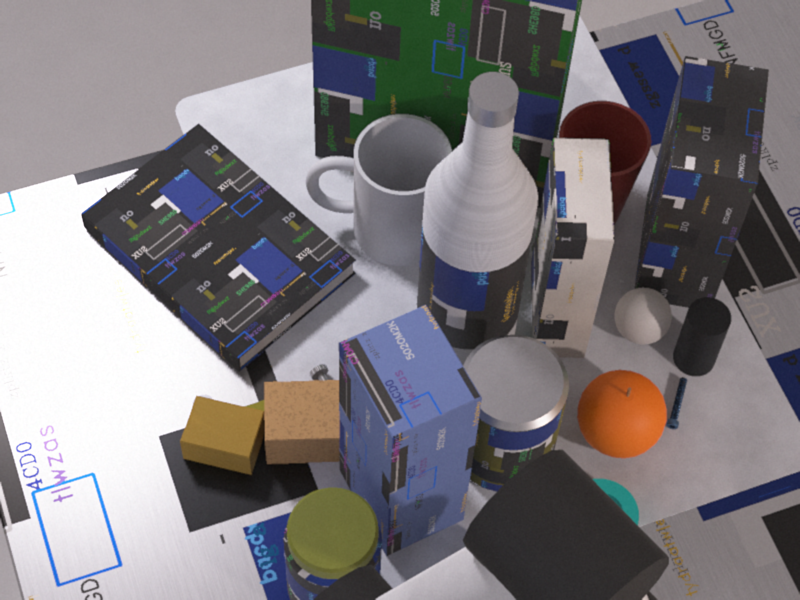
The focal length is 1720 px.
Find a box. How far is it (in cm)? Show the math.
Location: (302, 421)
Edges: (301, 381), (302, 462)
Size in pixels = √((302 − 301)² + (462 − 381)²) = 81 px
Physical size ≈ 5.9 cm
Distance = focal length × physical size ÷ size in pixels = 1720 × 5.9 ÷ 81 = 125.3 cm
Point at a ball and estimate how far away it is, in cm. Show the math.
Location: (643, 316)
Edges: (615, 316), (671, 316)
Size in pixels = 671 − 615 = 56 px
Physical size ≈ 4.1 cm
Distance = focal length × physical size ÷ size in pixels = 1720 × 4.1 ÷ 56 = 125.9 cm
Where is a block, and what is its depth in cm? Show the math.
Location: (223, 434)
Edges: (186, 425), (260, 443)
Size in pixels = √((260 − 186)² + (443 − 425)²) = 76 px
Physical size ≈ 5.5 cm
Distance = focal length × physical size ÷ size in pixels = 1720 × 5.5 ÷ 76 = 124.5 cm
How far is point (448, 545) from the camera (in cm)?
122.2
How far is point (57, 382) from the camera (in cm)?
128.0
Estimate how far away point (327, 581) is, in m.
1.114
